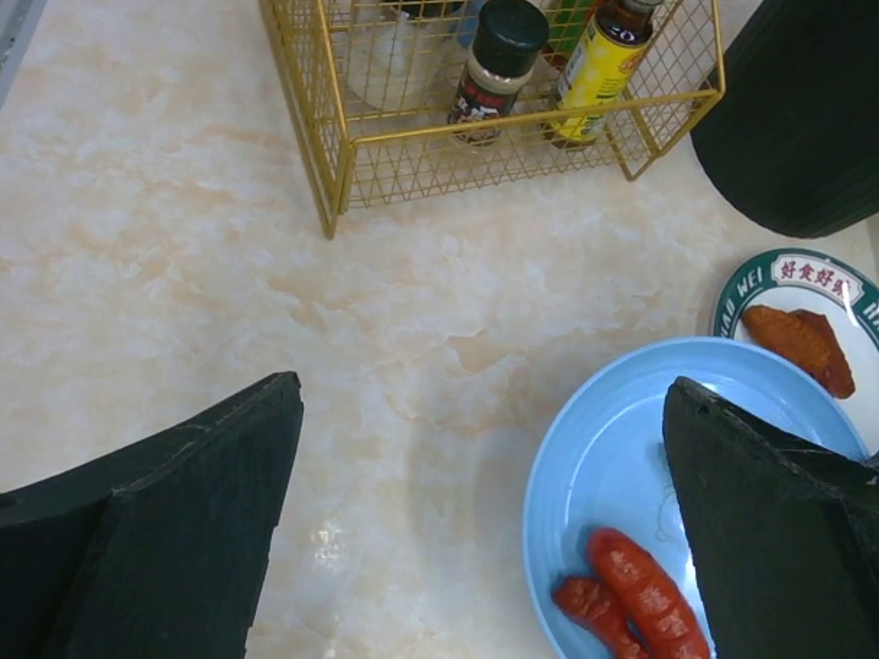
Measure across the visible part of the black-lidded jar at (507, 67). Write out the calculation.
Physical span ≈ 3.8 cm
Edge pixels: (469, 56), (531, 75)
Span in the image = √((531 - 469)² + (75 - 56)²) = 65 px
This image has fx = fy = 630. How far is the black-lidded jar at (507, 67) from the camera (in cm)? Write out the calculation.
Depth = focal length × physical span / span in the image = 630 × 3.8 / 65 = 36.8 cm
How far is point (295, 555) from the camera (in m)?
0.353
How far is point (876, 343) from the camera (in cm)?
51.0
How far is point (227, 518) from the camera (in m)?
0.109
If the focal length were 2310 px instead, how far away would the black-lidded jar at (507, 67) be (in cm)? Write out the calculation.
Depth = focal length × physical span / span in the image = 2310 × 3.8 / 65 = 135.0 cm
